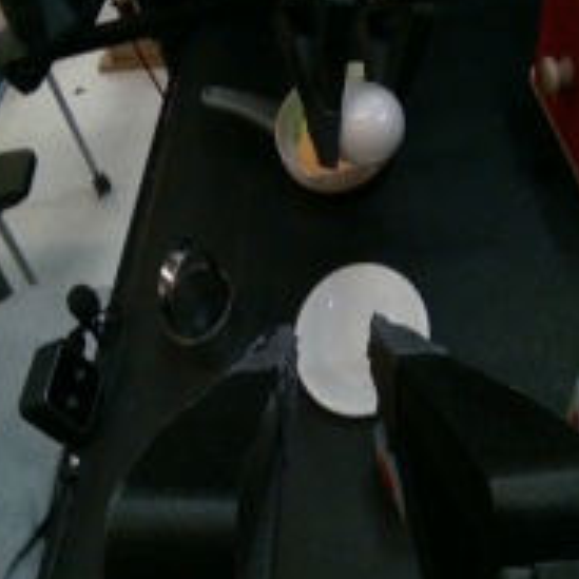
Which of the surface at (109, 229) and the surface at (359, 264) is at the front, depth-wise?
Answer:
surface at (359, 264)
between the surface at (555, 308) and the surface at (20, 520) which is further from camera
Answer:
surface at (20, 520)
how far is it the surface at (359, 264) to the surface at (109, 229)
Give it in centimetres. Number only.
Answer:
146.7
Distance from camera: which is greater, the surface at (226, 14) or the surface at (324, 536)?
Answer:
surface at (226, 14)
From where this photo was taken, how far away is the surface at (441, 238) (centimetres)? Number only.
Answer:
43.4
The surface at (324, 536) to the surface at (20, 520), how far (centimetres)? Number only.
Answer:
37.8
